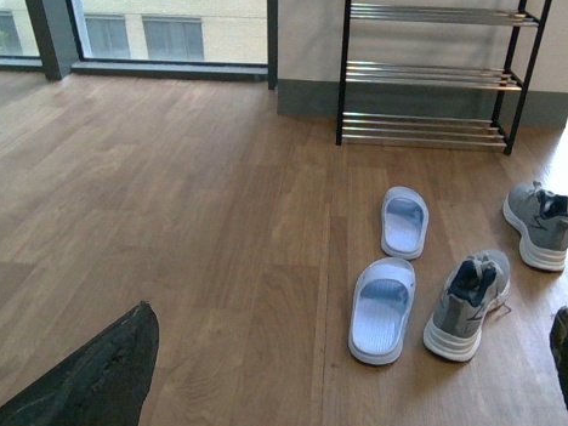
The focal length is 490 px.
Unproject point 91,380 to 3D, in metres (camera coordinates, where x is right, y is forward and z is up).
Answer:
(-0.030, 0.077, -0.026)

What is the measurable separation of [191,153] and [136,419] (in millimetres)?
1311

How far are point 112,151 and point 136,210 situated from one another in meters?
0.35

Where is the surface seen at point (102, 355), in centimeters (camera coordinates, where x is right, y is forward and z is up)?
(-3.0, 8.2, -2.4)

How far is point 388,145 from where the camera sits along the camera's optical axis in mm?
1405

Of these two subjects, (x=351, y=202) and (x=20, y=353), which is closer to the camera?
(x=20, y=353)

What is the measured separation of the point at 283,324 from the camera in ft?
2.63

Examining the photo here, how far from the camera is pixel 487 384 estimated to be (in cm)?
70.2

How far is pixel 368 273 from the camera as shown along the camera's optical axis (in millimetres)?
856

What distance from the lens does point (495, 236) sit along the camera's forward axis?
3.303 ft

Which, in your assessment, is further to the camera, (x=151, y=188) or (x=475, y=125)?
(x=475, y=125)

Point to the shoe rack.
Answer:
(437, 35)

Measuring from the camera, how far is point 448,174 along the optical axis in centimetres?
125.4

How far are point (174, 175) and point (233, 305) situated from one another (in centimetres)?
52.8

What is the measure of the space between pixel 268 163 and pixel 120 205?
1.296 ft

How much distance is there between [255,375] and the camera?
2.359ft

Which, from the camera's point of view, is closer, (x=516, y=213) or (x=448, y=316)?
(x=448, y=316)

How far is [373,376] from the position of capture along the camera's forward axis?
0.72m
